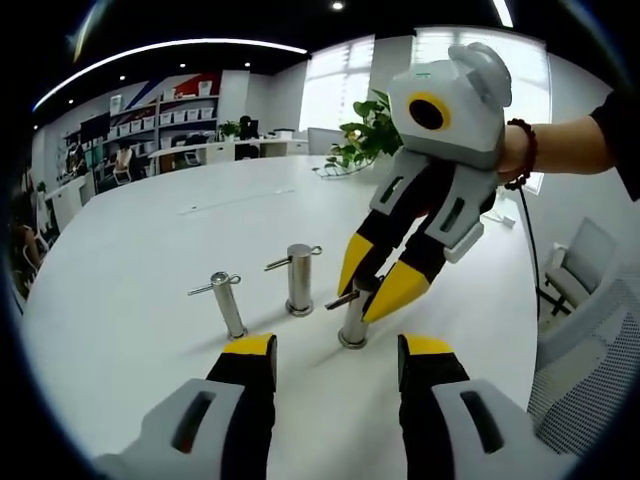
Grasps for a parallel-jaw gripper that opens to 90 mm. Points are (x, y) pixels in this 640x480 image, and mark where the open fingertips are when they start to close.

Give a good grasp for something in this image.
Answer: [[203, 331], [247, 294]]

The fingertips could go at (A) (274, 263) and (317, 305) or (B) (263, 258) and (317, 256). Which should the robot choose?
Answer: A

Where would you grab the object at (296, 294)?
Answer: [[259, 284], [323, 284]]

